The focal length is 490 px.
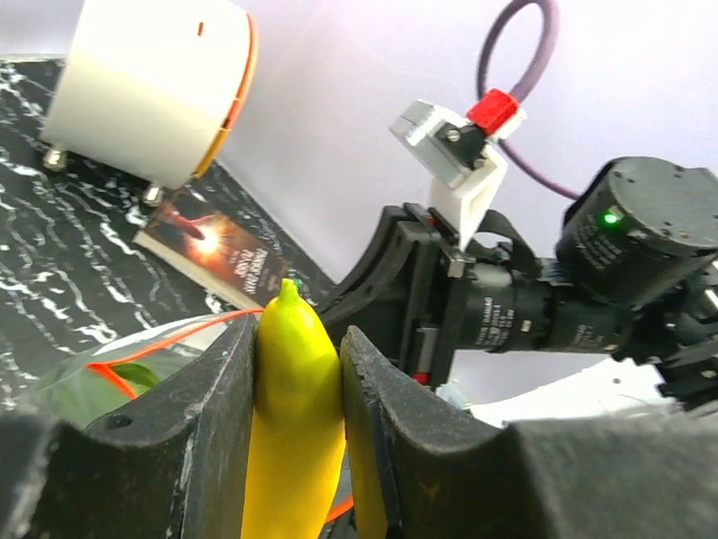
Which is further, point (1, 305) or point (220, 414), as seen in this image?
point (1, 305)

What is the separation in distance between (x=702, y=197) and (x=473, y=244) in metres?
0.104

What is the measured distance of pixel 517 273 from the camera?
0.278 meters

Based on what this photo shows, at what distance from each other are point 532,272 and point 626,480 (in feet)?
0.840

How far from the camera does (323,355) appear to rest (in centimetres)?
12.8

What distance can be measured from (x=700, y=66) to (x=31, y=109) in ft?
2.698

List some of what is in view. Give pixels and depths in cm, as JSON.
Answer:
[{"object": "small booklet", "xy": [214, 248], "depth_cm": 65.3}]

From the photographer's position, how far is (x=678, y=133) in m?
0.637

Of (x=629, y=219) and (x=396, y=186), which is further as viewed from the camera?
(x=396, y=186)

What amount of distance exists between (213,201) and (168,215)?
4.47 inches

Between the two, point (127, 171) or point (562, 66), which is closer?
point (127, 171)

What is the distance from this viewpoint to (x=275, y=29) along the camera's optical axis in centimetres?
74.6

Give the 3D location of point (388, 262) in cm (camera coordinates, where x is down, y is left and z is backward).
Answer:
(-0.4, -1.5, -25.9)

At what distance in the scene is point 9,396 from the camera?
0.381m

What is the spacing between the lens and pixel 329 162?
79.8 centimetres

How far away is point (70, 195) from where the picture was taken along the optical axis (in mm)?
549

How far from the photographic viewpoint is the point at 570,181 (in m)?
0.696

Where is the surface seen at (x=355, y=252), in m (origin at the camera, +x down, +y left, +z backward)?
(-0.030, 0.009, -0.843)
